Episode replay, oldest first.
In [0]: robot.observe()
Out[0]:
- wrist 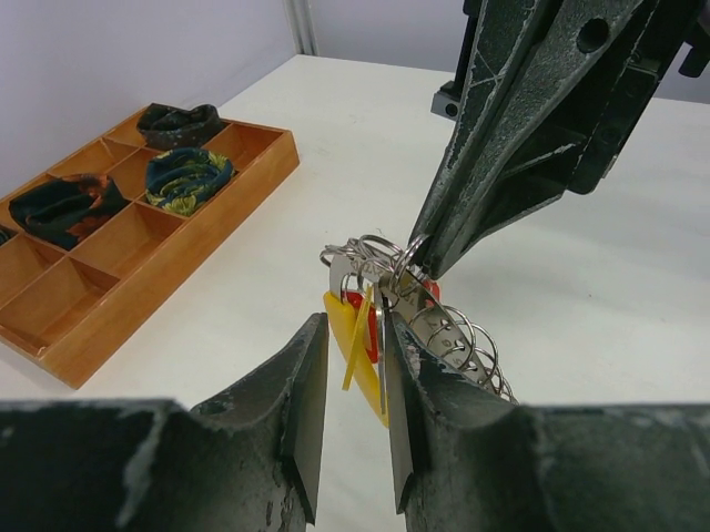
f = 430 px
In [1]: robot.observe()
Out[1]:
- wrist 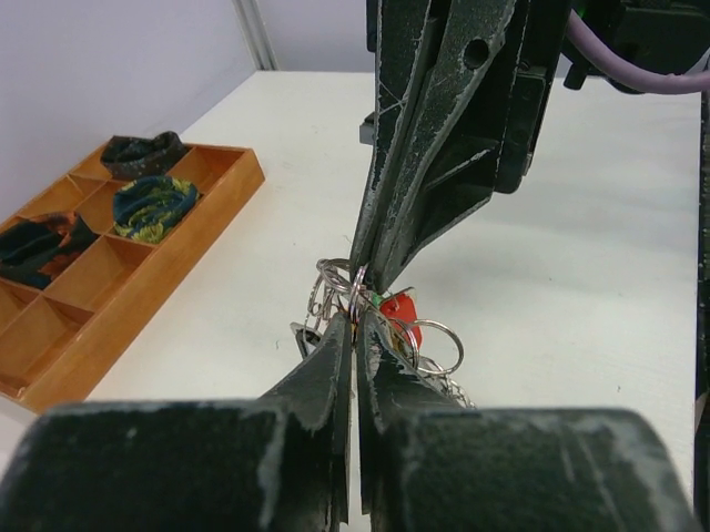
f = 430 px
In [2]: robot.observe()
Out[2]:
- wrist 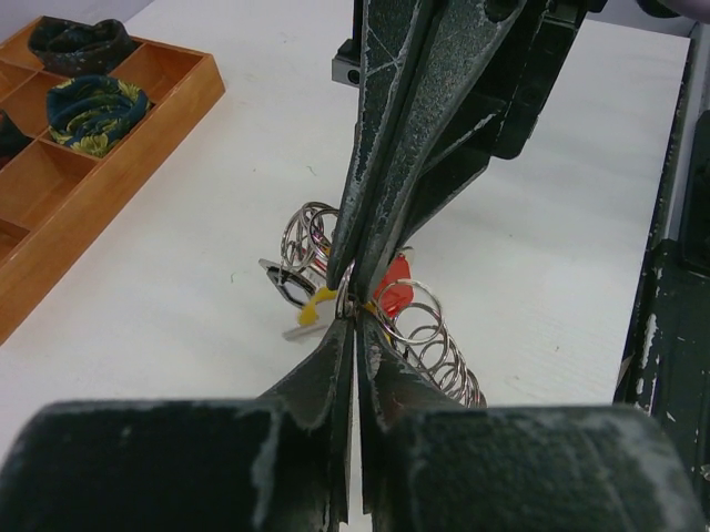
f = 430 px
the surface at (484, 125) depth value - 5.4 inches
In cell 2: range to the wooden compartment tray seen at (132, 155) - 16.1 inches
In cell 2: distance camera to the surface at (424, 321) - 13.3 inches
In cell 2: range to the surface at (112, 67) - 17.9 inches
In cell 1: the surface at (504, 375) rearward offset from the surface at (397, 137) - 7.1 inches
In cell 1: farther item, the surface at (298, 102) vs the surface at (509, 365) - the surface at (298, 102)
